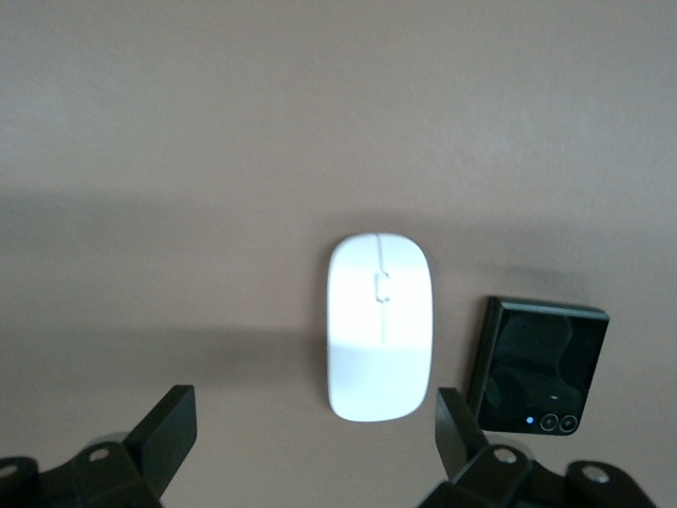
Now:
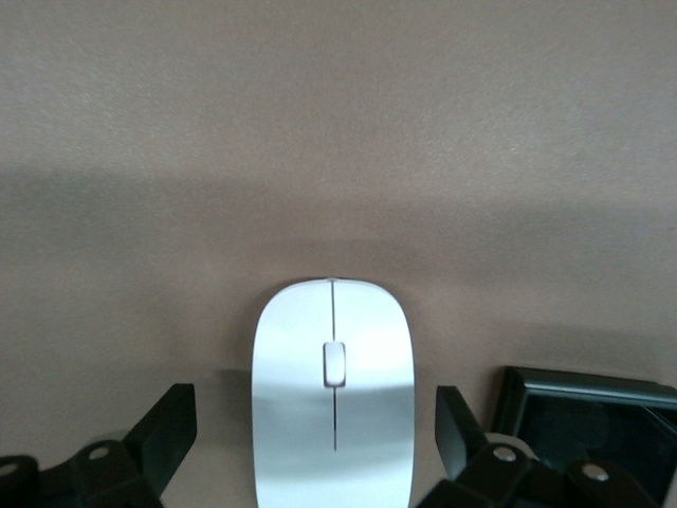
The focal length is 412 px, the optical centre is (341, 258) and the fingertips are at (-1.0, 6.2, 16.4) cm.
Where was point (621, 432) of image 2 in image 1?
[564, 333]
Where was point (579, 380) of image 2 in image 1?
[536, 302]
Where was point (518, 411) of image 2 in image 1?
[497, 321]
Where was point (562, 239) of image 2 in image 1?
[523, 210]
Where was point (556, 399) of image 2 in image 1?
[521, 312]
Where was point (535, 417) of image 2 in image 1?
[508, 324]
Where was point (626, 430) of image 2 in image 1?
[568, 332]
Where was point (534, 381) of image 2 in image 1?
[507, 302]
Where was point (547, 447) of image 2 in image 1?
[516, 344]
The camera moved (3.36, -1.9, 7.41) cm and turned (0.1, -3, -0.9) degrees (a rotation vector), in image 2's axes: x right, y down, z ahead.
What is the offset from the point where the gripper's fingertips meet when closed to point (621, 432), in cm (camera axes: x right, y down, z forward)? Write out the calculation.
In image 1: (564, 333)
Lens distortion: small
Without the rotation = (564, 333) rotated by (-0.1, 3, 0.9) degrees = (592, 340)
Shift in y = 340 - 432 = -92 px
Pixels from centre = 340 - 258 = 82 px
Depth = (focal length * move down - pixels from centre * move ahead) / shift = (412 * (-1.9) - 82 * 7.41) / (-92) = (-782.8 - 607.62) / (-92) = -1390.42 / (-92) = 15.1 cm
Right of the camera ≈ 10.4 cm
Down from the camera ≈ 6.5 cm
Offset = (right, down, depth) - fingertips = (10.4, 6.5, 15.1) - (-1.0, 6.2, 16.4) = (11.4, 0.3, -1.3) cm
Between the fingers? no
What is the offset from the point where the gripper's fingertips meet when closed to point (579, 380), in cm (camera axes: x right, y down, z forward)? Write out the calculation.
In image 1: (536, 302)
Lens distortion: small
Without the rotation = (536, 302) rotated by (-0.1, 3, 0.9) degrees = (562, 307)
Shift in y = 307 - 380 = -73 px
Pixels from centre = 307 - 258 = 49 px
Depth = (focal length * move down - pixels from centre * move ahead) / shift = (412 * (-1.9) - 49 * 7.41) / (-73) = (-782.8 - 363.09) / (-73) = -1145.89 / (-73) = 15.7 cm
Right of the camera = (x - centre x) * depth / focal length = (579 - 341) * 15.7 / 412 = 9.1 cm
Down from the camera = (y - centre y) * depth / focal length = (380 - 258) * 15.7 / 412 = 4.6 cm
Offset = (right, down, depth) - fingertips = (9.1, 4.6, 15.7) - (-1.0, 6.2, 16.4) = (10.1, -1.6, -0.7) cm
Between the fingers? no
